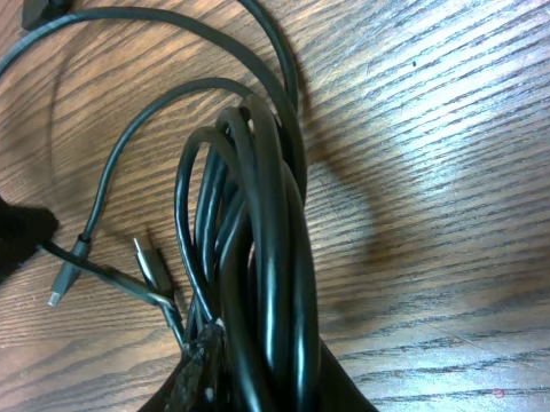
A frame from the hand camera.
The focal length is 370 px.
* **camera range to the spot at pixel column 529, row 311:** 10.5 centimeters
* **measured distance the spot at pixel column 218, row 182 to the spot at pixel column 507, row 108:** 8.6 centimeters
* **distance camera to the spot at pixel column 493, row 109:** 10.2 centimeters
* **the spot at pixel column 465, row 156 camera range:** 10.7 centimeters
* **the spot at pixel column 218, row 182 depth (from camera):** 12.1 centimeters
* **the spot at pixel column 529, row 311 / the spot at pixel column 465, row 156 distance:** 4.7 centimeters
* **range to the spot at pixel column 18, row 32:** 20.3 centimeters
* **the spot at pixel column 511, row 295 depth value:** 10.6 centimeters
